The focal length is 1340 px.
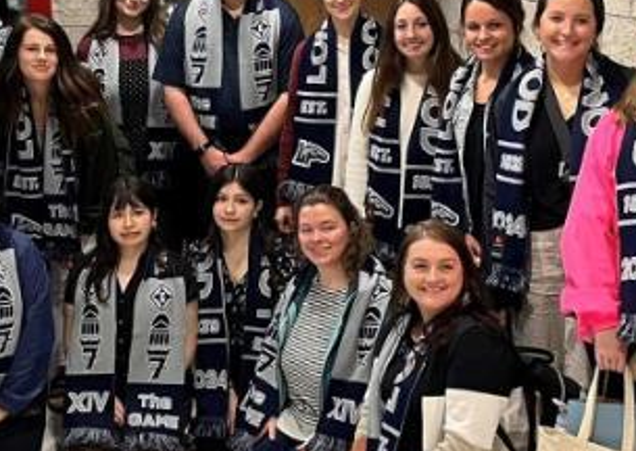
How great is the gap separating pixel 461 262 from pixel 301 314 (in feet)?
2.14

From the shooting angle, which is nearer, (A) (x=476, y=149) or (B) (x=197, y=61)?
(A) (x=476, y=149)

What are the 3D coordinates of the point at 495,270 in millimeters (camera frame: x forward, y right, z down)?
(3309, 436, 111)

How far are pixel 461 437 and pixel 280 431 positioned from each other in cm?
80

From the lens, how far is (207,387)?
12.9ft

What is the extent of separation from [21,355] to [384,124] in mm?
1215

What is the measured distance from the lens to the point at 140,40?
169 inches

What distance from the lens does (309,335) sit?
11.5 ft

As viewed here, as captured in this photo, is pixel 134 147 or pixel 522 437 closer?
pixel 522 437

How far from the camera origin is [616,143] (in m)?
2.91

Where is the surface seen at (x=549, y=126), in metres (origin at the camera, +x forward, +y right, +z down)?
(3.21, 0.55, -0.23)

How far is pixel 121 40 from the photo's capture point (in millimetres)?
4292

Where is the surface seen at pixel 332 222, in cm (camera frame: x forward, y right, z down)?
(340, 4, -1)

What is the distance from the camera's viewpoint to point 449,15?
225 inches

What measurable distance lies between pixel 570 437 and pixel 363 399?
0.59 meters

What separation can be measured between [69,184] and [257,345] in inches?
30.1

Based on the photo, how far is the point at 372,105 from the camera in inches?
147

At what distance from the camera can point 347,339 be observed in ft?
11.1

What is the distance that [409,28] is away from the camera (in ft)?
11.8

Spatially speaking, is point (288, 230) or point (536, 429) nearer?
point (536, 429)

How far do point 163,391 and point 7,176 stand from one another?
846 mm
